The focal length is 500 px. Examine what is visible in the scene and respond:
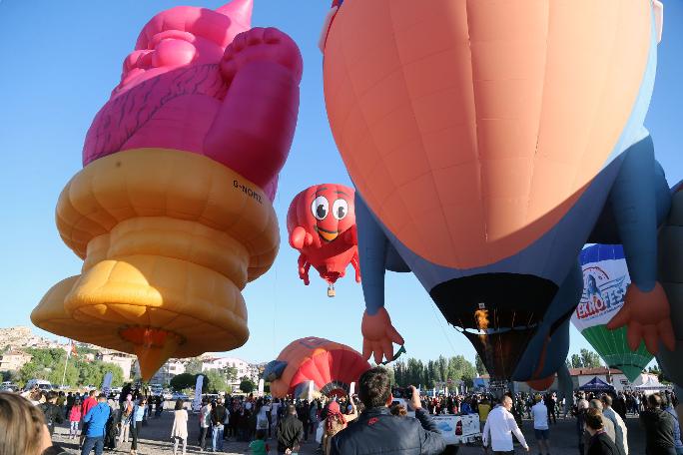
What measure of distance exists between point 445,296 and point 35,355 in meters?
83.9

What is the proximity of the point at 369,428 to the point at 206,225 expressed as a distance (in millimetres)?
8513

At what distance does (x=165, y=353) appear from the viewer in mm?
10117

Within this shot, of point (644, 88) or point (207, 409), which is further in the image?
point (207, 409)

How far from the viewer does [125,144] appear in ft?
32.8

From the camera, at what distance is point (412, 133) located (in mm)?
6711

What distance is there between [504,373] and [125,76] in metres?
9.91

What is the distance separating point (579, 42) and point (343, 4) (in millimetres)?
3452

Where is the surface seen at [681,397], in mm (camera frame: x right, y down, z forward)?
(5964, 2987, 8812)

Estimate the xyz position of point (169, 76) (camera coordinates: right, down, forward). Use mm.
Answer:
(-3643, -3200, 10625)

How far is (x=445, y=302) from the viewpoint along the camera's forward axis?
727 cm

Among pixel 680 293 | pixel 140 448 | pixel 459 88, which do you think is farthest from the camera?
pixel 140 448

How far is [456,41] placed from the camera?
6348 millimetres

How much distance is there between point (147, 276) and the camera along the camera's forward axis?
8867 millimetres

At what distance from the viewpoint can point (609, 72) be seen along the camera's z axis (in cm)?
638

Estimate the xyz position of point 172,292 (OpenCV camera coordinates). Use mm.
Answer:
(-2990, 1155, 8875)

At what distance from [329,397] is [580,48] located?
1667 cm

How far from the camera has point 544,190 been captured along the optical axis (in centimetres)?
646

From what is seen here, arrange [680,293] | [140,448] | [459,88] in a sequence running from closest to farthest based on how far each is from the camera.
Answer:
[459,88]
[680,293]
[140,448]

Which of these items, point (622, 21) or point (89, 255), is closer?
point (622, 21)

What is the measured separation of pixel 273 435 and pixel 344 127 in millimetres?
9245

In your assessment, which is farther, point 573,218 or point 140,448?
point 140,448

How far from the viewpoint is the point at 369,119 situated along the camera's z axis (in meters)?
7.09
